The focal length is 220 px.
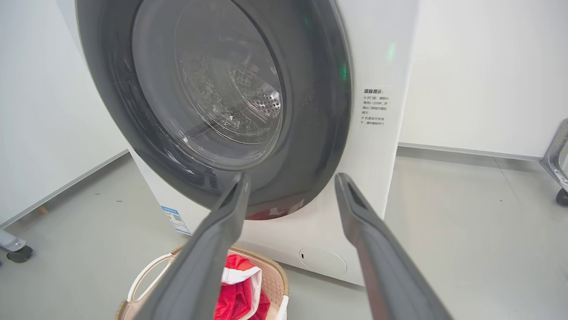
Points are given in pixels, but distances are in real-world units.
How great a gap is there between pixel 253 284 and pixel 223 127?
0.973 feet

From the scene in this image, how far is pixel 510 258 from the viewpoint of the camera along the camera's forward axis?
50.5 cm

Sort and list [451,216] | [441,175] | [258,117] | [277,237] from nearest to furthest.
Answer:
1. [258,117]
2. [277,237]
3. [451,216]
4. [441,175]

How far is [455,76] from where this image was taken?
677 mm

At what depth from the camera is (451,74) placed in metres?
0.68

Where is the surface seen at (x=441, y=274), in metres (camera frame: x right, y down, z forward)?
(0.372, 0.268, 0.496)

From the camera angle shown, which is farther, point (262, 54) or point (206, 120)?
point (206, 120)

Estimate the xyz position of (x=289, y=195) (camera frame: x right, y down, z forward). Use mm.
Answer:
(10, 55, 332)

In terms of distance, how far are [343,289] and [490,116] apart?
0.74 m

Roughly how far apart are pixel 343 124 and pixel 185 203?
459 millimetres

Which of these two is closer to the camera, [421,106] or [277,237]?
[277,237]

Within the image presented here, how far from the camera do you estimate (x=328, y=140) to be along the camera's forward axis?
0.838 feet

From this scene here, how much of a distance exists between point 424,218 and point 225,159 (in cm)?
59.7

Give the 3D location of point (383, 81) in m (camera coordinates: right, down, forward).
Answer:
(0.109, -0.085, 0.235)

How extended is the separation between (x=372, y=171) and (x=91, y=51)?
0.49 meters

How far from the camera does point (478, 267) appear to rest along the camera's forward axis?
49.7 cm

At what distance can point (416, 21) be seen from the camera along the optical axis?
19.8 cm

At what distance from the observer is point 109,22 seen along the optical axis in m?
0.32

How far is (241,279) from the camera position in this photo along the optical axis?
36.9cm

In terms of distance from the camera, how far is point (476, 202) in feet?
2.19

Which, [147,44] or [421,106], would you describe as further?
[421,106]

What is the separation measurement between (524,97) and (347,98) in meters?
0.80

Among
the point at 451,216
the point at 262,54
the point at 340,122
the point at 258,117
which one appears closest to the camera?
the point at 340,122
